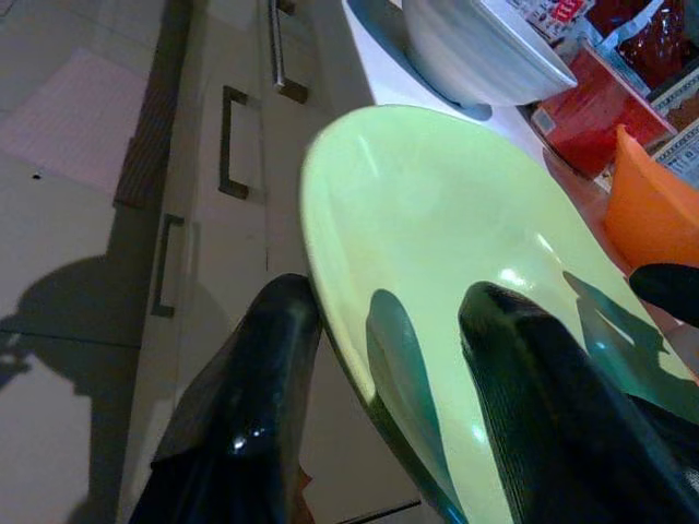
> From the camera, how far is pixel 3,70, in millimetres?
around 1024mm
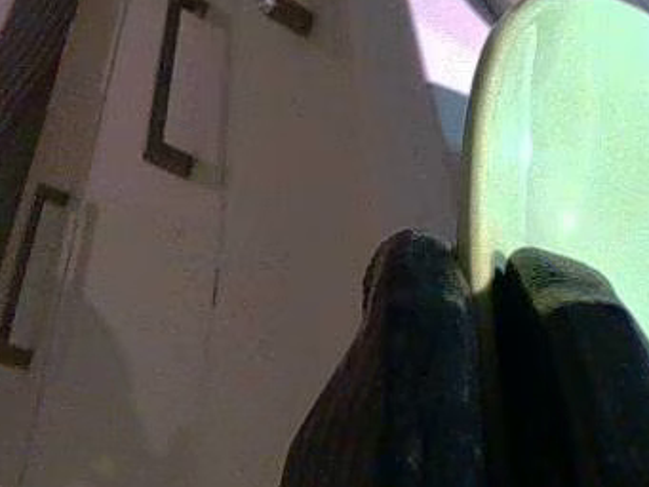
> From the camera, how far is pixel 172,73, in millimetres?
around 556mm
